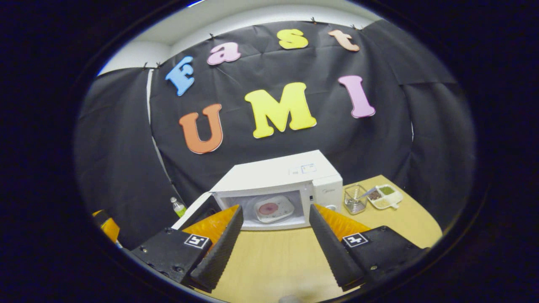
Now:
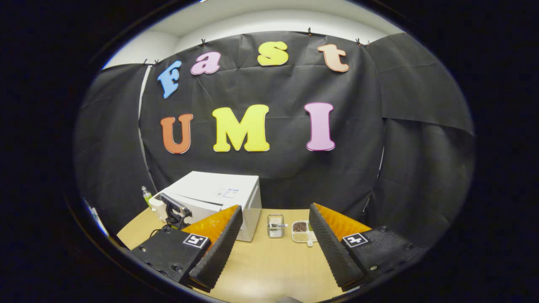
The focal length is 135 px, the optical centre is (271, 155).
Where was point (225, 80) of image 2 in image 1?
[250, 65]
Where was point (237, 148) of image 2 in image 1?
[282, 129]
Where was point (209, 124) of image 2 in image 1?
[242, 110]
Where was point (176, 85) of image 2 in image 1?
[191, 79]
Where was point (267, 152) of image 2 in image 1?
[314, 128]
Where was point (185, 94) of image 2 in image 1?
[205, 86]
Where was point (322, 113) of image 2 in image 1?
[355, 83]
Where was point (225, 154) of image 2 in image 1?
[267, 139]
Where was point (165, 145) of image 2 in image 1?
[189, 146]
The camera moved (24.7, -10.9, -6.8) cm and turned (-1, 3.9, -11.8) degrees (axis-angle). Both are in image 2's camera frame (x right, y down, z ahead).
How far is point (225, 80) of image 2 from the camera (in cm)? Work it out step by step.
Match in image 1: (250, 65)
Lens distortion: too large to triangulate
Depth ≈ 67.1 cm
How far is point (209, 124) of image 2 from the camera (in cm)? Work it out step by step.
Match in image 1: (242, 110)
Lens distortion: too large to triangulate
Depth ≈ 74.3 cm
